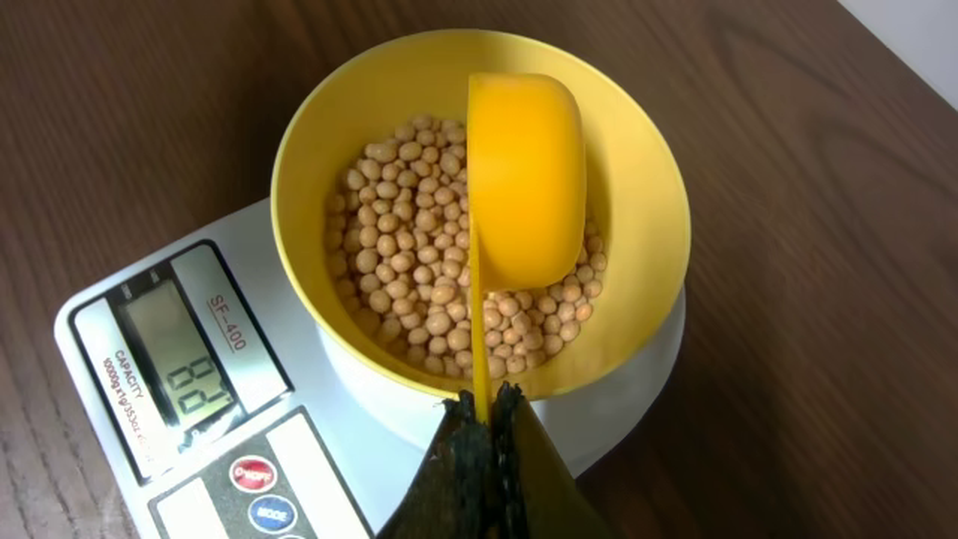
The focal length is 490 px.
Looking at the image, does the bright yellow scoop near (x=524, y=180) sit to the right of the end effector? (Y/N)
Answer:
Y
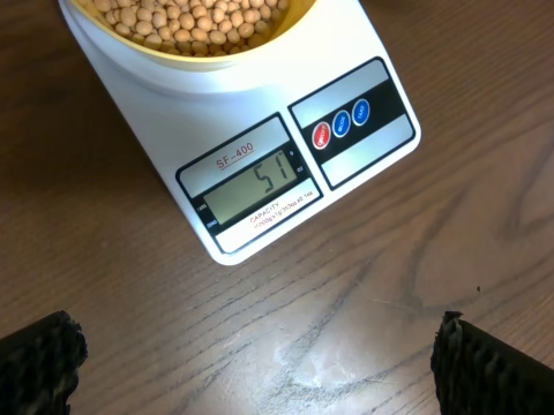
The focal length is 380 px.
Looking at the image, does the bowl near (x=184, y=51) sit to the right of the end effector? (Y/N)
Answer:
N
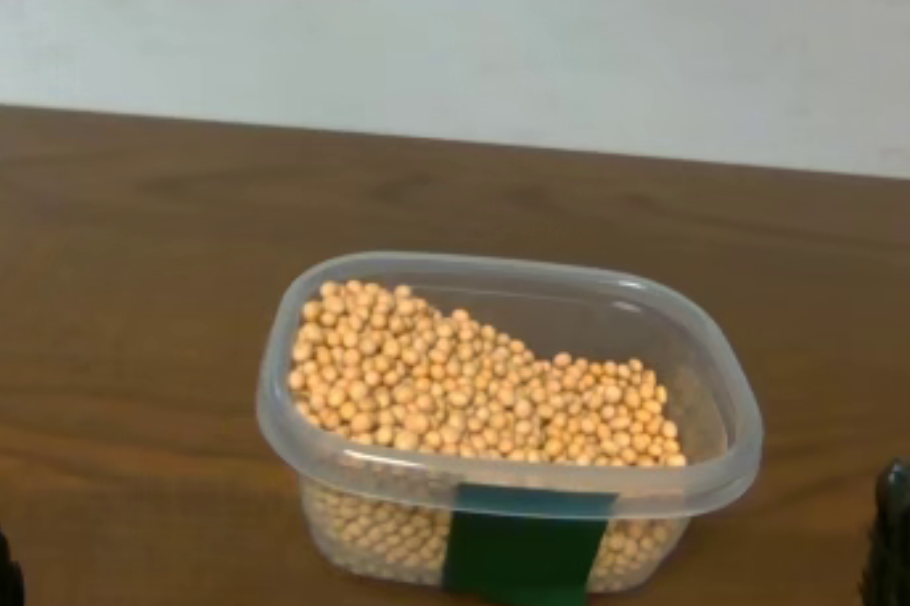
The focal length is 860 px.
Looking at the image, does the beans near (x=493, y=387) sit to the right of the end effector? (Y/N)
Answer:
Y
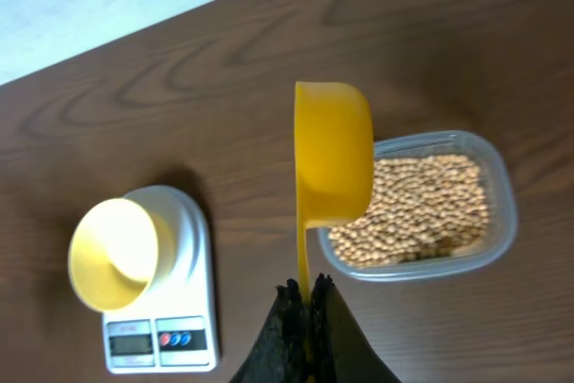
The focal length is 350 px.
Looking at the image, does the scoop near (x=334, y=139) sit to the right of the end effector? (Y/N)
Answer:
Y
